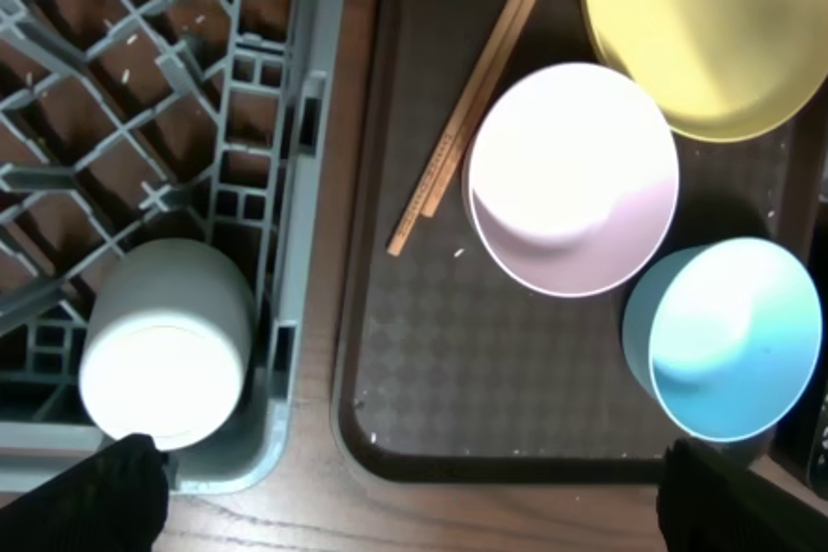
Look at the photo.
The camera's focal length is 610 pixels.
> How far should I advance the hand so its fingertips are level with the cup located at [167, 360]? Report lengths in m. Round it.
0.11 meters.
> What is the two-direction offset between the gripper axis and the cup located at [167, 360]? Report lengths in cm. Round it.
Left 8 centimeters / down 6 centimeters.
